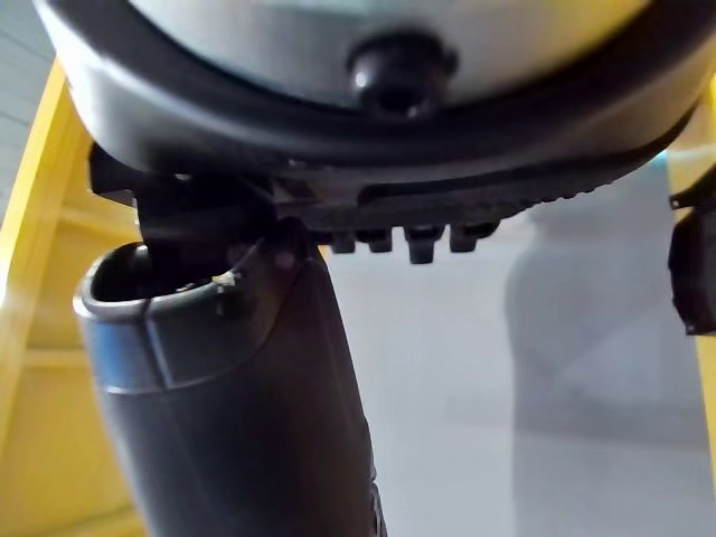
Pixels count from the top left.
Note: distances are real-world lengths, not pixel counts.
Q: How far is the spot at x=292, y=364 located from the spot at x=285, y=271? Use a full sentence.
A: The vector from the spot at x=292, y=364 to the spot at x=285, y=271 has a length of 0.9 in.
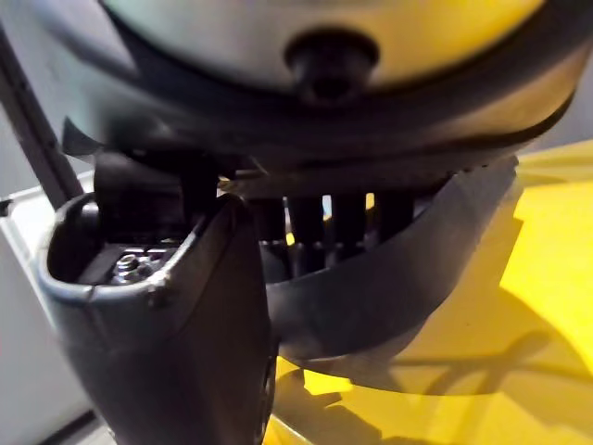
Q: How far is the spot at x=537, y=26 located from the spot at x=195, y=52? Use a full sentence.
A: The vector from the spot at x=537, y=26 to the spot at x=195, y=52 has a length of 2.0 in.
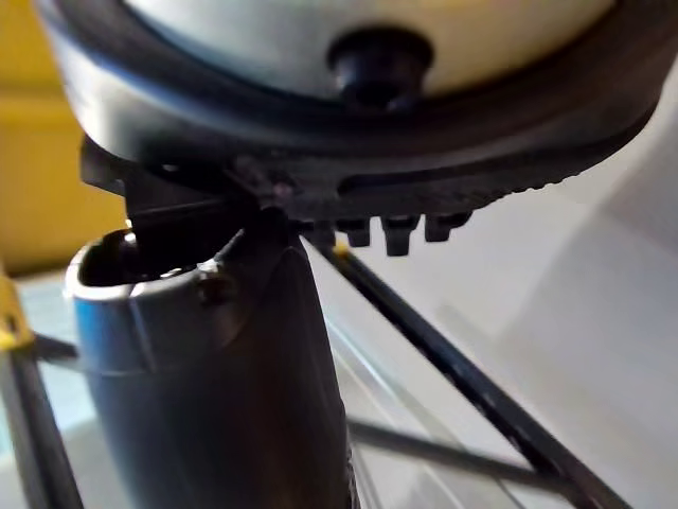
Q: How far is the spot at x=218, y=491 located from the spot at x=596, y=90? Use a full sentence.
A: The vector from the spot at x=218, y=491 to the spot at x=596, y=90 has a length of 3.9 in.
